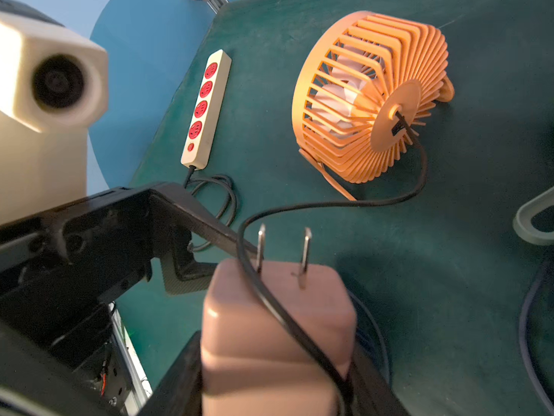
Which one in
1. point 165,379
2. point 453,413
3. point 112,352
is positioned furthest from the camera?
point 112,352

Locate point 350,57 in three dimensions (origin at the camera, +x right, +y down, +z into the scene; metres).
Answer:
(0.056, -0.107, 0.200)

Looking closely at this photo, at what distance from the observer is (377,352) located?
0.245m

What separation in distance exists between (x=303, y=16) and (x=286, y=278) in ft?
1.702

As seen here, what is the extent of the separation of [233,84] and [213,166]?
0.174m

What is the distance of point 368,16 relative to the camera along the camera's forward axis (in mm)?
205

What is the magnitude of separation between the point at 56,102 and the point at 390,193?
28.3 centimetres

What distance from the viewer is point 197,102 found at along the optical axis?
539 millimetres

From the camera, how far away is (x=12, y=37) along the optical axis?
2.98 inches

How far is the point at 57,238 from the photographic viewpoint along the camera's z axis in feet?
0.371

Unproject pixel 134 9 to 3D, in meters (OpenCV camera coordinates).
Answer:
(-0.330, -0.427, 0.571)

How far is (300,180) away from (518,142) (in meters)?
0.215

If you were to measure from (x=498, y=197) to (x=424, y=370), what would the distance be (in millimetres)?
152

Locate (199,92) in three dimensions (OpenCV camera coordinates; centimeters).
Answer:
(-17.0, -23.4, 54.8)

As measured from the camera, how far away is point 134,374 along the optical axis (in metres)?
0.417

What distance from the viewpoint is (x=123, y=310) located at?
490 millimetres

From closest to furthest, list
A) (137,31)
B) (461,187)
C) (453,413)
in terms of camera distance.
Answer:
(453,413), (461,187), (137,31)

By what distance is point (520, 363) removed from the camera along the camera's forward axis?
0.646 feet

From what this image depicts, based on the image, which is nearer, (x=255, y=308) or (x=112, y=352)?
(x=255, y=308)

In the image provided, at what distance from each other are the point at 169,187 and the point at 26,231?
74mm

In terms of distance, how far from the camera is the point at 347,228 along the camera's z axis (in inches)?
11.73

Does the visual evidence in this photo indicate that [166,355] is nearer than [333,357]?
No

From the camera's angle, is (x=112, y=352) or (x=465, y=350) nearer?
(x=465, y=350)
